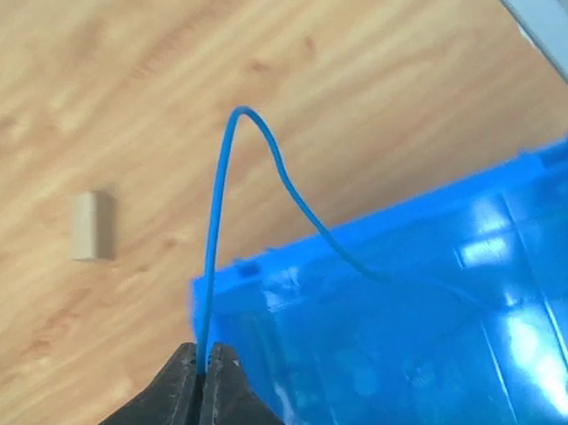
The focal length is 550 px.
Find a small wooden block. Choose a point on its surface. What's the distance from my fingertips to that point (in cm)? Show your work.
Where the fingertips would meet: pixel (199, 355), depth ≈ 14.9 cm
Small wooden block: pixel (93, 206), depth ≈ 41.2 cm
Ahead = object depth − fingertip depth = 41.2 − 14.9 = 26.3 cm
Right of the fingertips ≈ -9.0 cm
Down from the fingertips ≈ -8.0 cm
Distance = √(ahead² + right² + down²) = √(26.3² + (-9.0)² + (-8.0)²) = 28.9 cm
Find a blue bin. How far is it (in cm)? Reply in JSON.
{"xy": [546, 340], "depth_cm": 30.2}
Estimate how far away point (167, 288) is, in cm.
40.9
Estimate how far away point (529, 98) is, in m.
0.314
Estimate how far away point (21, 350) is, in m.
0.467
